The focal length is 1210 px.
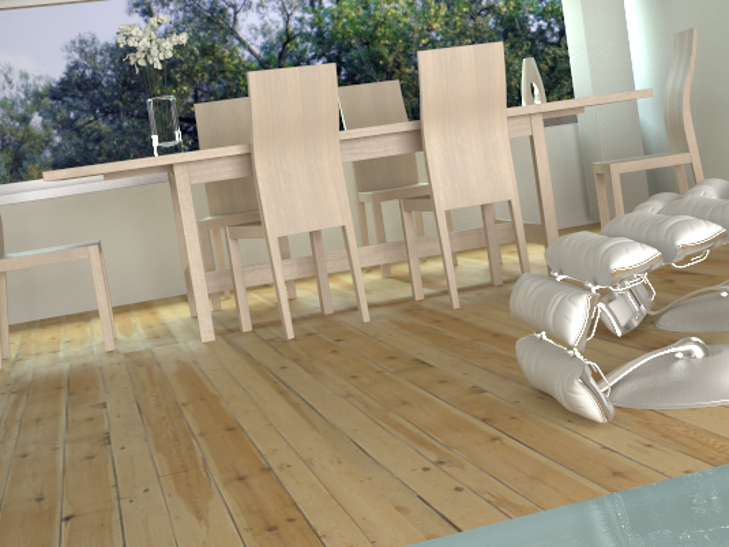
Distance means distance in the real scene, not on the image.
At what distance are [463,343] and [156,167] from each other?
171cm

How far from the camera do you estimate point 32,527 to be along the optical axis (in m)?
2.63

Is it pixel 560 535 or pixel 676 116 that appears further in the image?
pixel 676 116

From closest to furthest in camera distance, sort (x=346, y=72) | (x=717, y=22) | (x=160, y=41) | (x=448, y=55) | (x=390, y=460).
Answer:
(x=390, y=460) → (x=448, y=55) → (x=160, y=41) → (x=717, y=22) → (x=346, y=72)

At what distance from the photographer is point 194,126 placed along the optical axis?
730 cm

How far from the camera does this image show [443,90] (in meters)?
4.69

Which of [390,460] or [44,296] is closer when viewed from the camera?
[390,460]

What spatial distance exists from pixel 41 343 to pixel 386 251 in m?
1.63

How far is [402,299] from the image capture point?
5285 mm

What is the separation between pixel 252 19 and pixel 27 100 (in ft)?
4.50

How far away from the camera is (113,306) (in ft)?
22.5

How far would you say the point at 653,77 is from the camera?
23.3 feet

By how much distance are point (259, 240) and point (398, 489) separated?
4653 mm

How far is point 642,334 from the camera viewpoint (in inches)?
143

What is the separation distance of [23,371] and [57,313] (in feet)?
6.32

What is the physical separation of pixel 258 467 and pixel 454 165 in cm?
223

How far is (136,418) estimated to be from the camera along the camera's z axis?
3606mm

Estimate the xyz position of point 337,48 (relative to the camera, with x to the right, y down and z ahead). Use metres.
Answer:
(-0.17, -1.39, 7.47)

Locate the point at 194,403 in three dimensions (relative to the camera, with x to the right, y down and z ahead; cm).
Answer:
(-50, 38, 369)

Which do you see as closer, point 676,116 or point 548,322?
point 548,322

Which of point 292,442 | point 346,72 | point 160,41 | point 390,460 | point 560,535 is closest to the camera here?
point 560,535

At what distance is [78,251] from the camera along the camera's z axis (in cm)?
506

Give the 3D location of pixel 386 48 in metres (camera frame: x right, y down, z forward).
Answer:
(0.14, -1.41, 7.54)
